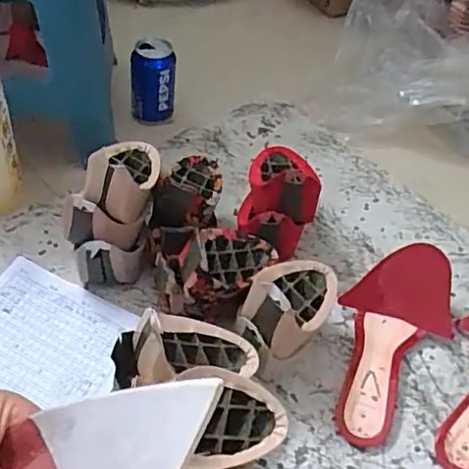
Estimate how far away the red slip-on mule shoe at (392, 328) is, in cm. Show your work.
Edge pixels: (388, 254), (382, 444)
Actual size parallel to the image plane ≈ 20.2 cm
Size in the image = sqrt((388 - 382)^2 + (444 - 254)^2) = 190 px
Focal length ≈ 580 px
Depth = focal length * actual size / size in the image = 580 * 20.2 / 190 = 61.7 cm
